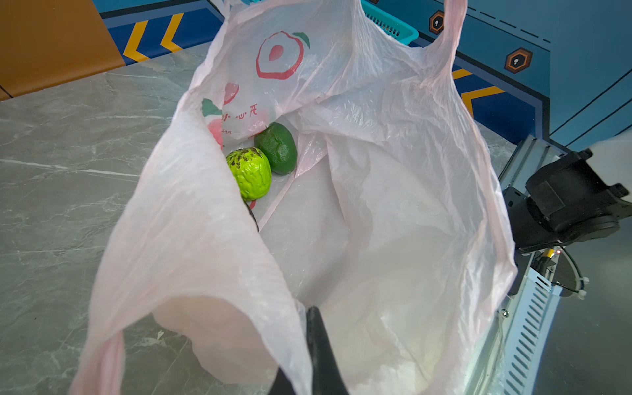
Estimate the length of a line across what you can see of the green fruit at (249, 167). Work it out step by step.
Real size ≈ 6.7 cm
Endpoints: (242, 149), (262, 196)
Size in pixels = √((262 − 242)² + (196 − 149)²) = 51 px
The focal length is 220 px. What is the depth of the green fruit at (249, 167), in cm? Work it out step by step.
Distance from the camera = focal length × real size ÷ size in pixels = 220 × 6.7 ÷ 51 = 28.9 cm
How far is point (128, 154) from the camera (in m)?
0.368
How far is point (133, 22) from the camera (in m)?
0.484
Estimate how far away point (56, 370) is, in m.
0.224
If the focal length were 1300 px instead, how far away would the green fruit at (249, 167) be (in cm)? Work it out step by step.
Distance from the camera = focal length × real size ÷ size in pixels = 1300 × 6.7 ÷ 51 = 170.8 cm
